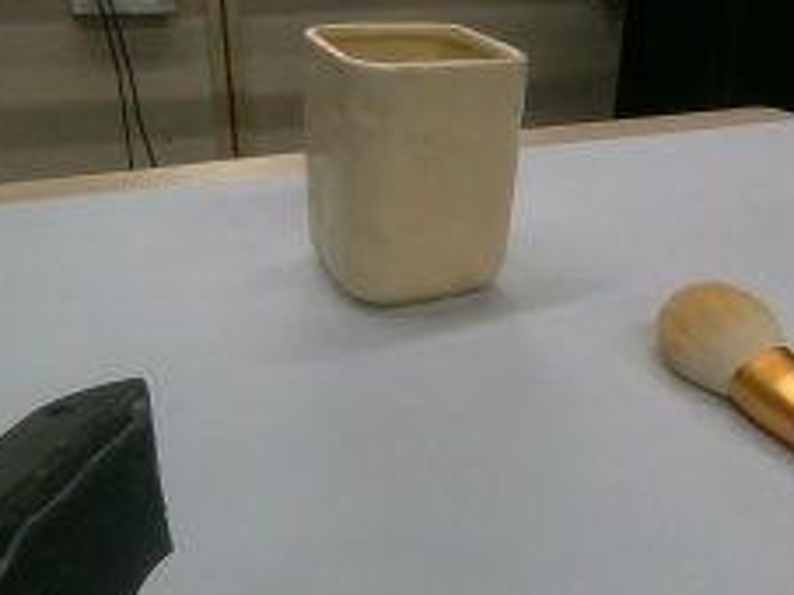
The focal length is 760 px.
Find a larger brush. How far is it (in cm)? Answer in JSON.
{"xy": [757, 372], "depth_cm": 28.8}
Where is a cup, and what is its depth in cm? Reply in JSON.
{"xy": [417, 159], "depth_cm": 31.2}
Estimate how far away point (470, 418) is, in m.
0.289
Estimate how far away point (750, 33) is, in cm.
146.4
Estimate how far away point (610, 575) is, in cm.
22.8
